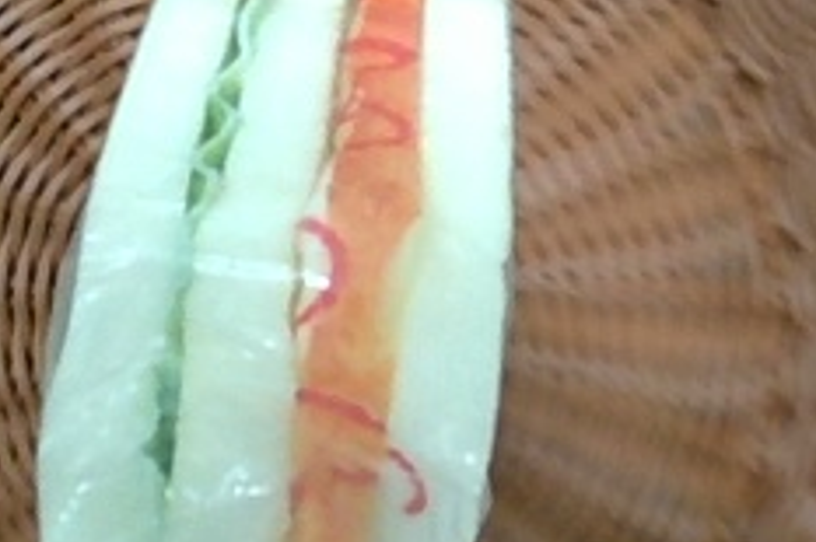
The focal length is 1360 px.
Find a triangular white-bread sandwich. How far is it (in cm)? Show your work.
Pixel: (267, 438)
Endpoints: (41, 467), (480, 508)
Apparent size = √((480 − 41)² + (508 − 467)²) = 441 px
Physical size ≈ 4.5 cm
Distance from the camera = focal length × physical size ÷ apparent size = 1360 × 4.5 ÷ 441 = 13.9 cm
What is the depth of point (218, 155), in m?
0.153
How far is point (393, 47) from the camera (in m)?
0.160
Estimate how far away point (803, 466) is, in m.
0.271
